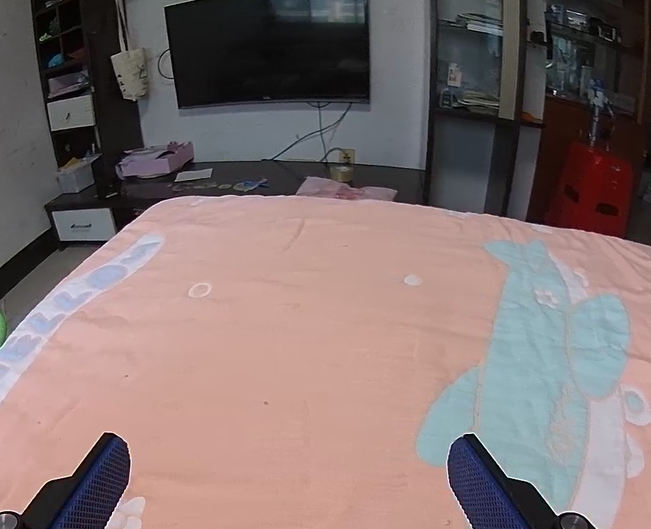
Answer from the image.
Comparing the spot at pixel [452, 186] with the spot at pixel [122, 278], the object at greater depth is the spot at pixel [452, 186].
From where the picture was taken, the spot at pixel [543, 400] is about 11.9 in away.
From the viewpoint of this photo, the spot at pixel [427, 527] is 8.2 in away.
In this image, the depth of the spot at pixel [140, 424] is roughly 10.7 in.
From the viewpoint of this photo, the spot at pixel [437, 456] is 10.1 in away.
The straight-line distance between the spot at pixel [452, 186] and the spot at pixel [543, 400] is 74.9 in.
